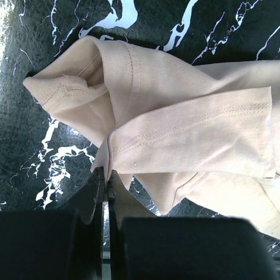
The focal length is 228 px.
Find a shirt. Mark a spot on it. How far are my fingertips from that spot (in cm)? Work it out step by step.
Where the fingertips would meet: at (107, 172), depth ≈ 14.9 cm
Shirt: at (185, 129), depth ≈ 18.2 cm
Ahead = object depth − fingertip depth = 18.2 − 14.9 = 3.3 cm
Right of the fingertips ≈ 6.2 cm
Down from the fingertips ≈ -3.0 cm
Distance = √(ahead² + right² + down²) = √(3.3² + 6.2² + (-3.0)²) = 7.6 cm
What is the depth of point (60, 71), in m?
0.181
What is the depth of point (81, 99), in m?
0.189
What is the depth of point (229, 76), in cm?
19.0
